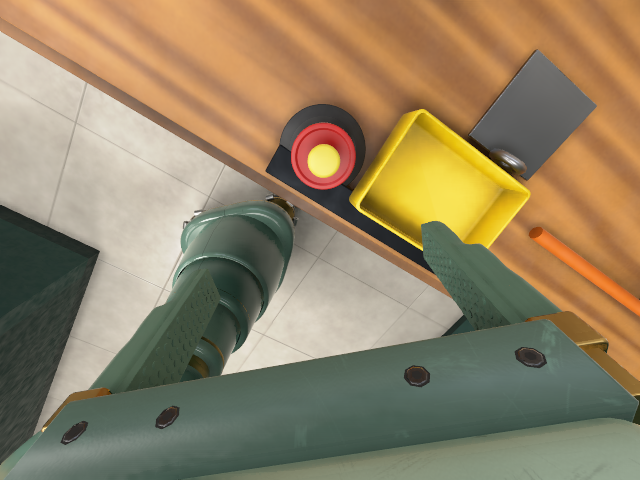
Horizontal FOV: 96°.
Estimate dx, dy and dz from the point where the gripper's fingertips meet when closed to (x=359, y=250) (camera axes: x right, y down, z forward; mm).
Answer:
(204, 42, 1327)

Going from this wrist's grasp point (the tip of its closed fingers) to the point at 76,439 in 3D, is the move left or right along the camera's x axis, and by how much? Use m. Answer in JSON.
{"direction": "left", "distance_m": 0.047}

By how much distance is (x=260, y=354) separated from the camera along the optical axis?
1.76 metres

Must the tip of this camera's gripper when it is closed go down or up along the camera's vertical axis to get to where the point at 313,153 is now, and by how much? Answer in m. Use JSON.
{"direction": "up", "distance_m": 0.100}

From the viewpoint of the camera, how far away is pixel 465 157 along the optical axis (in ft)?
1.21

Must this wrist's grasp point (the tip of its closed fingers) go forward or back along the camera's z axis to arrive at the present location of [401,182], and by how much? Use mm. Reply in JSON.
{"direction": "forward", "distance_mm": 231}

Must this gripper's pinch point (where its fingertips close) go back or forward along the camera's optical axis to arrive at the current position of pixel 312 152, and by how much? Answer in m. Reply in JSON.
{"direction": "forward", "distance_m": 0.143}

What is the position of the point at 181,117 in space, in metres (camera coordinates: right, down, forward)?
(-0.171, -0.151, 0.358)

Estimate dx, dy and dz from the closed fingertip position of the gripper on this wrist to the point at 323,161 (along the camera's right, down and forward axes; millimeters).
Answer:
(6, -93, 146)

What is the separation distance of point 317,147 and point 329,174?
0.03 metres

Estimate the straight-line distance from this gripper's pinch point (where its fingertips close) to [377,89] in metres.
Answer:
0.28

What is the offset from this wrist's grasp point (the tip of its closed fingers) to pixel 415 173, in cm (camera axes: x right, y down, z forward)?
(12.8, -9.9, 22.8)

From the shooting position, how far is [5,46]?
110.0cm

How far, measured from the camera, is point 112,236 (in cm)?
143.0

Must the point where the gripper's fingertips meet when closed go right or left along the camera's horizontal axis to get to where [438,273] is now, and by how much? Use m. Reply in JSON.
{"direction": "right", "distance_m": 0.056}

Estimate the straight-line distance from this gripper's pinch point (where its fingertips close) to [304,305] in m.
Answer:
1.51

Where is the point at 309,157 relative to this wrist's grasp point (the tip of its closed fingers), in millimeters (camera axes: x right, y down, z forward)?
(-8, -96, 145)

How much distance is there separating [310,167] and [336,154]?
30mm

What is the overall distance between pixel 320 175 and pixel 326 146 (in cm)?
3.0

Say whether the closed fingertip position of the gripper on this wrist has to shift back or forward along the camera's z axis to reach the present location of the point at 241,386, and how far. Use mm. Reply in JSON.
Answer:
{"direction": "back", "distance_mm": 91}
